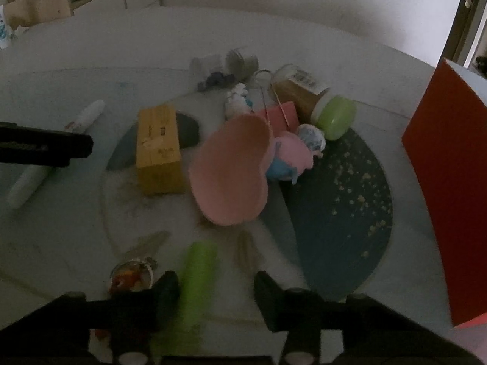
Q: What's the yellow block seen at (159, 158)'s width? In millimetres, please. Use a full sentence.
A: In reality, the yellow block seen at (159, 158) is 31 millimetres wide.
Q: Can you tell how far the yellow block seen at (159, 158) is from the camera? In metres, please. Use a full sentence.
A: The estimated depth of the yellow block seen at (159, 158) from the camera is 0.190 metres.
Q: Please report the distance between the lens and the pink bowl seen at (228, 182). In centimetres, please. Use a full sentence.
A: Measured from the camera, the pink bowl seen at (228, 182) is 18.9 centimetres away.
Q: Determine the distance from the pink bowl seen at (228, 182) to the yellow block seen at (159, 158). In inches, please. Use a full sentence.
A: The distance of the pink bowl seen at (228, 182) from the yellow block seen at (159, 158) is about 2.0 inches.
